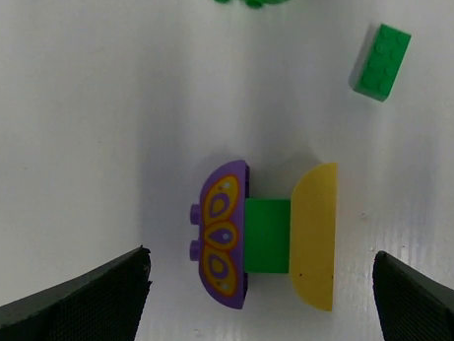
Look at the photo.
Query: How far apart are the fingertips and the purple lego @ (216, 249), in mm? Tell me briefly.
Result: About 23 millimetres from the purple lego @ (216, 249).
